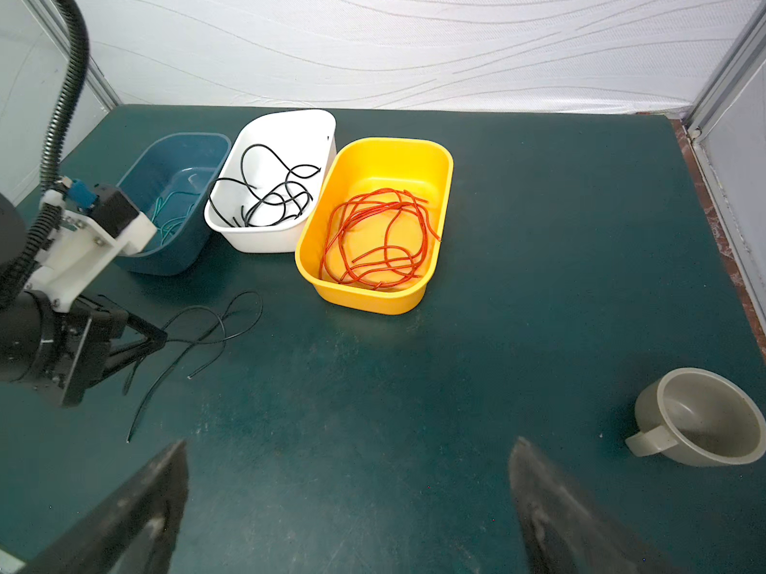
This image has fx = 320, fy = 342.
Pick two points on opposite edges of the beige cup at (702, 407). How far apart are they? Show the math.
Real size: about 7.1 cm
Edge pixels: (693, 465), (709, 371)
Apparent size = sqrt((709 - 693)^2 + (465 - 371)^2) = 95 px
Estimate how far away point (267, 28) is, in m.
0.59
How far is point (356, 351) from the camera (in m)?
0.38
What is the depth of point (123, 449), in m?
0.36
